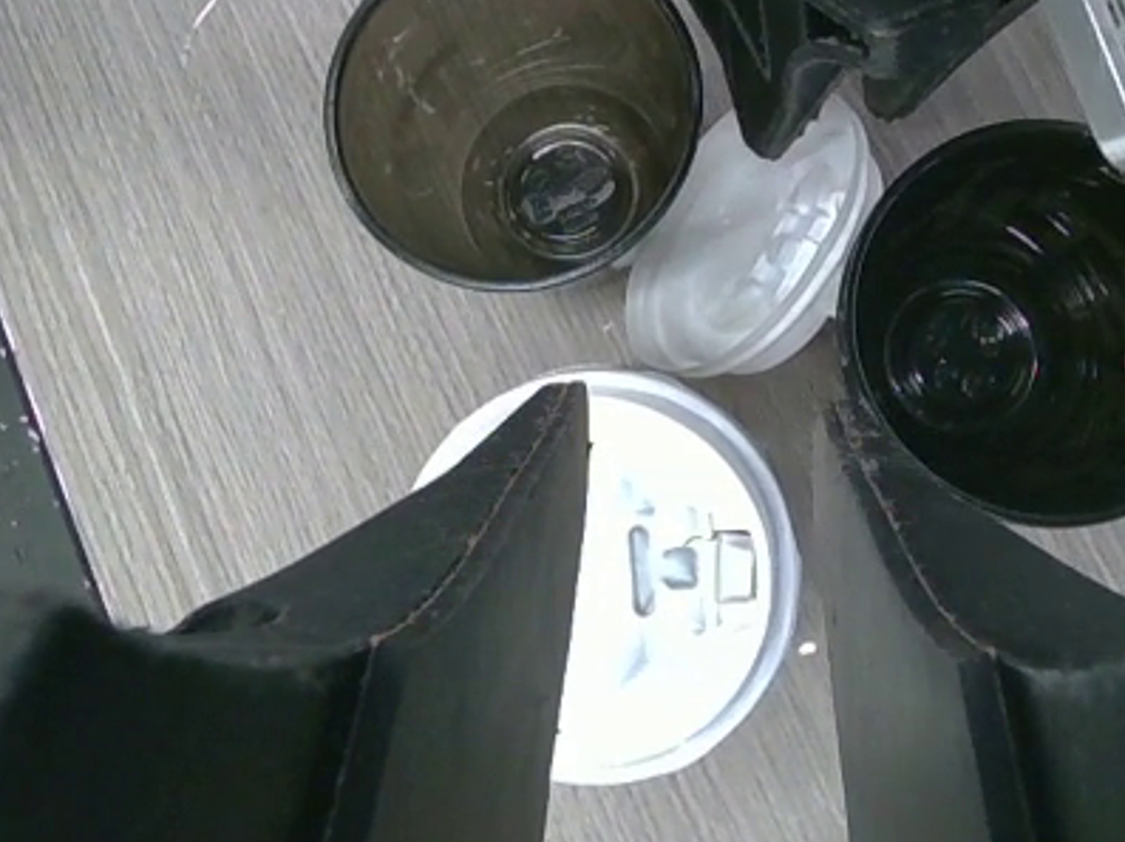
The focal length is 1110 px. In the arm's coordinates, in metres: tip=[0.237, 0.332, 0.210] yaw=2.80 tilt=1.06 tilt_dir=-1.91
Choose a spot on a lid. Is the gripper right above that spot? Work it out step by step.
Lid: at (690, 565)
Spot straight below the gripper: (701, 454)
Offset right in the image ~ -0.002 m
Offset up in the image ~ -0.023 m
Image right, in the arm's axes = (cos(yaw), sin(yaw)) = (cos(2.80), sin(2.80)) = (-0.942, 0.335)
Image up, in the arm's axes = (-sin(yaw), cos(yaw)) = (-0.335, -0.942)
Move = offset right * image right + offset up * image up = -0.002 * (-0.942, 0.335) + (-0.023) * (-0.335, -0.942) = (0.010, 0.021) m
Goal = tip + move = (0.237, 0.332) + (0.010, 0.021) = (0.247, 0.353) m
Distance to move = sqrt(0.010**2 + 0.021**2) = 0.023 m
Lined up (within 0.02 m)? 0.023 >= 0.02, so no
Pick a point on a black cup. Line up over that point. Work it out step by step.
Black cup: at (1047, 307)
Spot straight below the gripper: (701, 454)
Offset right in the image ~ 0.097 m
Offset up in the image ~ 0.045 m
Image right, in the arm's axes = (cos(yaw), sin(yaw)) = (cos(2.80), sin(2.80)) = (-0.942, 0.335)
Image up, in the arm's axes = (-sin(yaw), cos(yaw)) = (-0.335, -0.942)
Move = offset right * image right + offset up * image up = 0.097 * (-0.942, 0.335) + 0.045 * (-0.335, -0.942) = (-0.106, -0.010) m
Goal = tip + move = (0.237, 0.332) + (-0.106, -0.010) = (0.131, 0.322) m
Distance to move = sqrt((-0.106)**2 + (-0.010)**2) = 0.106 m
Already lined up (within 0.02 m)? 0.106 >= 0.02, so no
